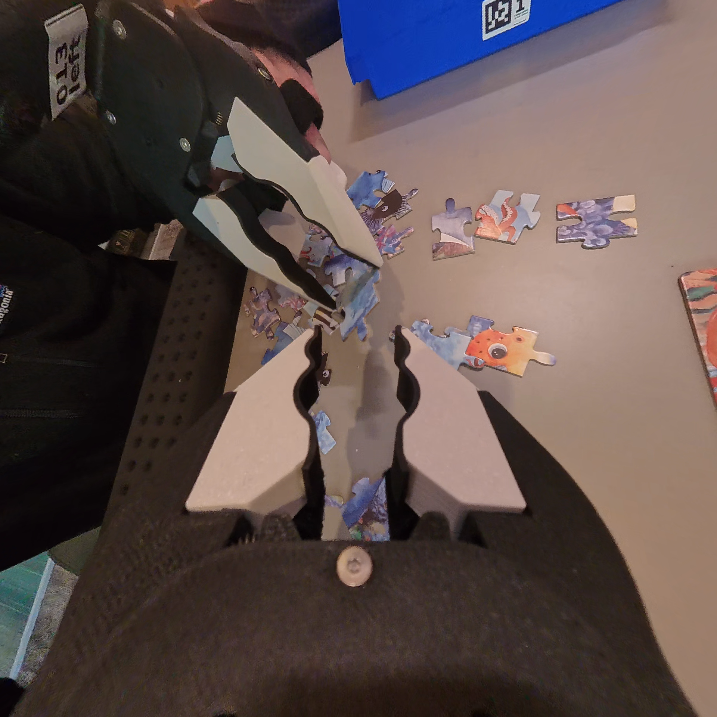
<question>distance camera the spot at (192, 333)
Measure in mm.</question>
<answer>I'd estimate 312 mm.</answer>
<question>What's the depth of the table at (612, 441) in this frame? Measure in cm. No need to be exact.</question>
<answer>The depth is 18 cm.</answer>
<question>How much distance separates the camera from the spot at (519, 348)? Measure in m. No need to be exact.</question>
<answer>The depth is 0.21 m.</answer>
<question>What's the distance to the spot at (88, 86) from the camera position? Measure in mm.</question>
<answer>Maybe 145 mm.</answer>
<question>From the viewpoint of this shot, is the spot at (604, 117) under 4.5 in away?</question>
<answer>nope</answer>
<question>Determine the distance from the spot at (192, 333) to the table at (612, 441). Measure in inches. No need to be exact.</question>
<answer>It's about 14 in.</answer>
